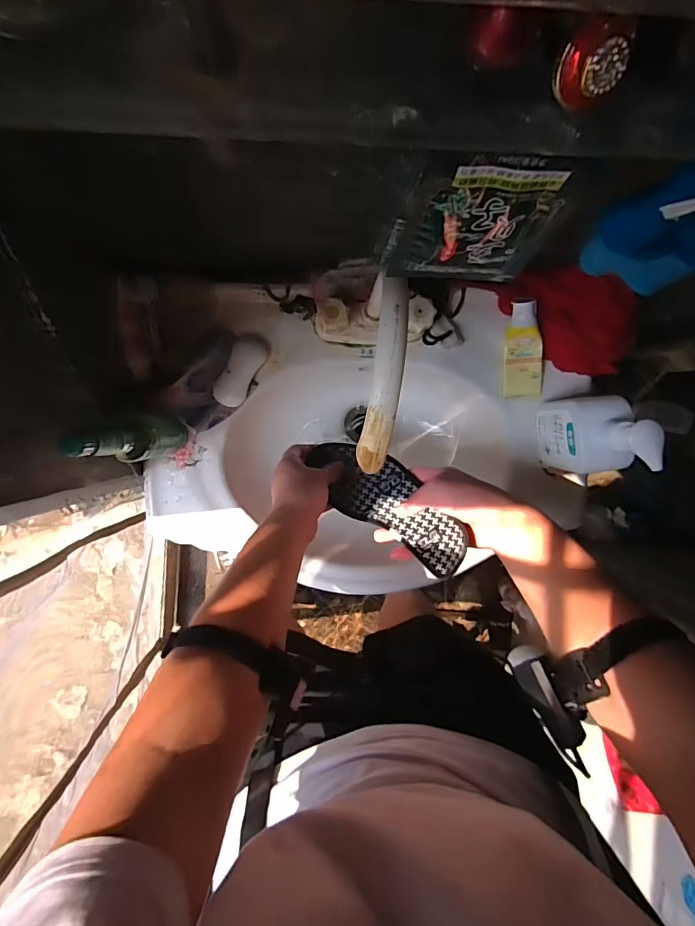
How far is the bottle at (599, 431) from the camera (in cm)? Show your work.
Edges: (536, 439), (663, 431)
Actual size ≈ 14.1 cm
Apparent size = √((663 − 536)² + (439 − 431)²) = 127 px
Focal length ≈ 460 px
Distance from the camera = focal length × actual size ÷ apparent size = 460 × 14.1 ÷ 127 = 51.1 cm
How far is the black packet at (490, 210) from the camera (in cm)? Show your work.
Edges: (385, 272), (573, 162)
Actual size ≈ 12.1 cm
Apparent size = √((573 − 385)² + (272 − 162)²) = 218 px
Distance from the camera = focal length × actual size ÷ apparent size = 460 × 12.1 ÷ 218 = 25.5 cm
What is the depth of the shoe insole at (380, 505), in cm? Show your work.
Edges: (310, 447), (467, 553)
Actual size ≈ 22.5 cm
Apparent size = √((467 − 310)² + (553 − 447)²) = 189 px
Distance from the camera = focal length × actual size ÷ apparent size = 460 × 22.5 ÷ 189 = 54.8 cm
